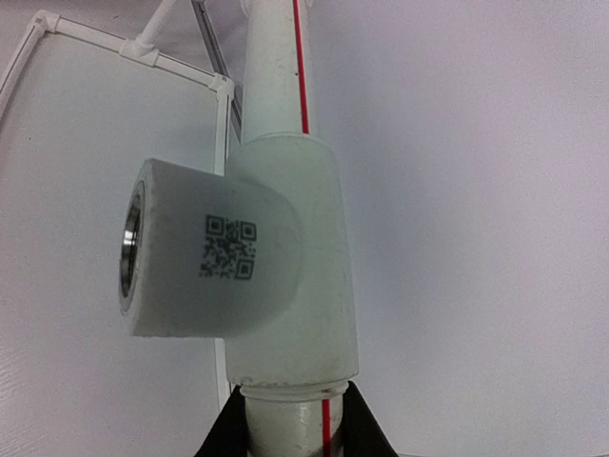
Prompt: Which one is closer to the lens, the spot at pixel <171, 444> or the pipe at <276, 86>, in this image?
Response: The pipe at <276, 86>

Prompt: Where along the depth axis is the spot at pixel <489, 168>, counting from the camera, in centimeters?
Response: 38.5 cm

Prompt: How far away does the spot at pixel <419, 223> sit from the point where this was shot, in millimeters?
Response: 474 mm

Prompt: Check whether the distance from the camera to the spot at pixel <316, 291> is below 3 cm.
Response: No

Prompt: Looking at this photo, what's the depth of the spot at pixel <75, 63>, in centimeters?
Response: 39.6 cm

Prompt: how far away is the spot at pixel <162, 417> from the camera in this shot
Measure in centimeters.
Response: 37.3 cm

